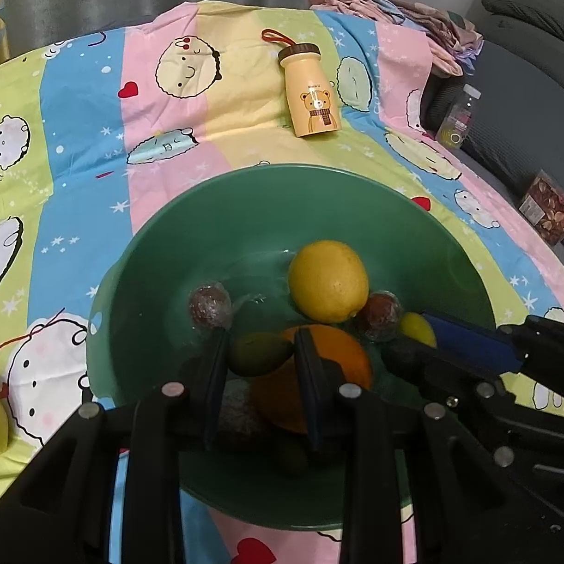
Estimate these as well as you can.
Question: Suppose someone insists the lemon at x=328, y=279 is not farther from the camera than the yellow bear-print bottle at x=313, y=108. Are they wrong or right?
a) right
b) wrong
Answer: a

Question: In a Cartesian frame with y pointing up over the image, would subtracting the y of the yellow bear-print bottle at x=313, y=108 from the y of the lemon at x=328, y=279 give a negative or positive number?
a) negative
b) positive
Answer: a

